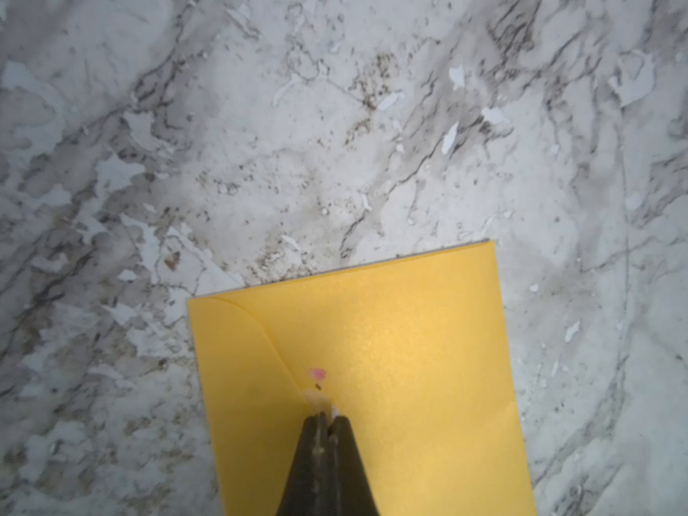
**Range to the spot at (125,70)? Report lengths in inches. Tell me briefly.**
The camera is 3.3 inches from the spot at (125,70).

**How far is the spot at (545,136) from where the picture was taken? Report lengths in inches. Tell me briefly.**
It's about 4.8 inches away.

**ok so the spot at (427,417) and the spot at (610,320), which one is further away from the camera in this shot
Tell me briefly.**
The spot at (610,320), I'd say.

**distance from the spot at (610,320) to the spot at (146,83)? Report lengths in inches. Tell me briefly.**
Around 7.5 inches, point to point.

